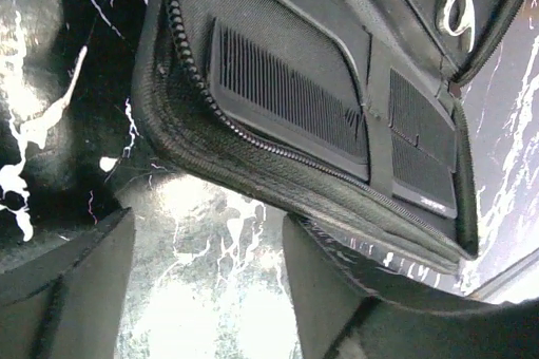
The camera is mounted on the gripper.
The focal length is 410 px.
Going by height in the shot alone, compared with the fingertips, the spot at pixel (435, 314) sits lower.
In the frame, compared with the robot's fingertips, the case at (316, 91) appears higher.
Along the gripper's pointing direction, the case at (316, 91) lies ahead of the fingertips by 34 mm.
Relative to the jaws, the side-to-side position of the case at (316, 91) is 39 mm right.
